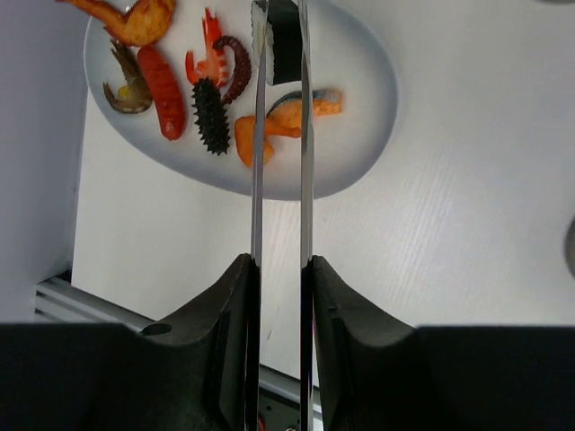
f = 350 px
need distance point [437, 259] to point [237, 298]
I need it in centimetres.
I get 29.7cm.
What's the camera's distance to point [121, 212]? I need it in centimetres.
It's roughly 42.6cm from the lens.
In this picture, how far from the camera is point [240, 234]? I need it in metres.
Roughly 0.393m.
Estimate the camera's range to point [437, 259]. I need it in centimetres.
It's 34.6cm away.
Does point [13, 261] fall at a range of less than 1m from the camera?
yes
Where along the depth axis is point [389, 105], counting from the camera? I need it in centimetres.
It's 30.1cm away.
